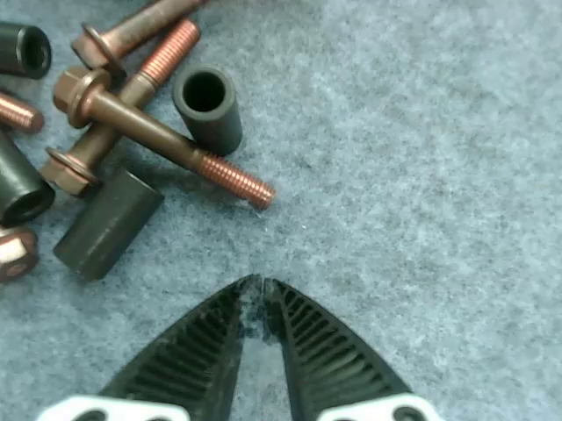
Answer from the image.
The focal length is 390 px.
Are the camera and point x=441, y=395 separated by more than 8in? no
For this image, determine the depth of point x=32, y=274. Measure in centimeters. That's 13.5cm.
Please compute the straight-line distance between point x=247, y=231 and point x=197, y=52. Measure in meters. Roughly 0.070m.
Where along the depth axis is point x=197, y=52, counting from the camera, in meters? 0.148m, roughly.
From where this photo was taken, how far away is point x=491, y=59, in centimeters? Somewhere near 15.2cm.
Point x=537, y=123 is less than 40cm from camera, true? yes
